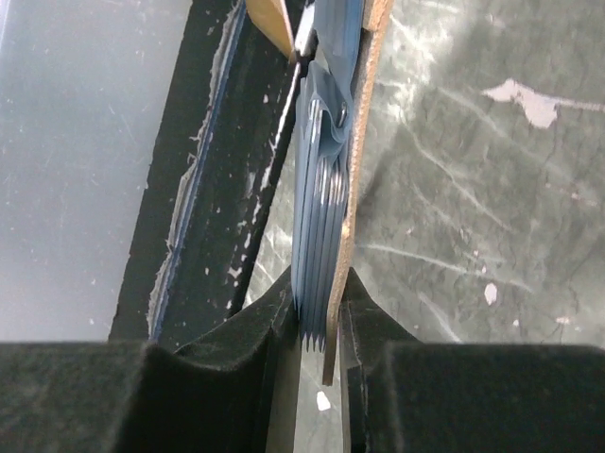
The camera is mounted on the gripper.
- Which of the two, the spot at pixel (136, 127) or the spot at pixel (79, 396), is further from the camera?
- The spot at pixel (136, 127)
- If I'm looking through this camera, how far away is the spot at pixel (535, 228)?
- 16.1 centimeters
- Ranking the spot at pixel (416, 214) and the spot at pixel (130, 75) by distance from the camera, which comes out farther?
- The spot at pixel (130, 75)
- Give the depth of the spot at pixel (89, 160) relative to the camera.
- 38.2 centimeters
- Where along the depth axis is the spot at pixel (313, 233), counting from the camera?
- 10.3 centimeters
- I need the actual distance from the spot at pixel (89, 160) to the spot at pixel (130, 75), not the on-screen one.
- 8.8 centimeters
